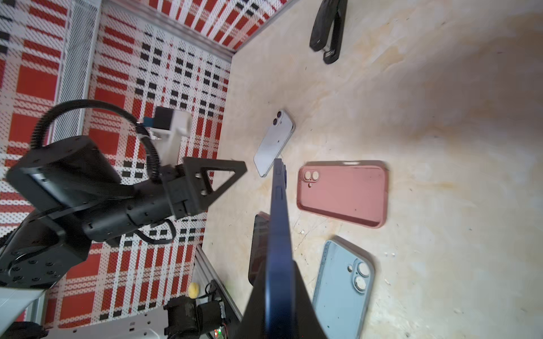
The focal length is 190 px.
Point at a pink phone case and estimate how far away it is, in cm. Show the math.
Pixel: (348, 194)
Endpoints: (338, 218), (347, 162)
Size in pixels = sqrt((347 - 338)**2 + (218 - 162)**2) = 57 px
Actual size ~ 8.0 cm
Distance from the camera = focal length * actual size / size in pixels = 190 * 8.0 / 57 = 26.7 cm
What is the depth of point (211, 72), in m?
0.756
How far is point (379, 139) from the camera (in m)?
0.250
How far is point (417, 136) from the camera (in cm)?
21.7
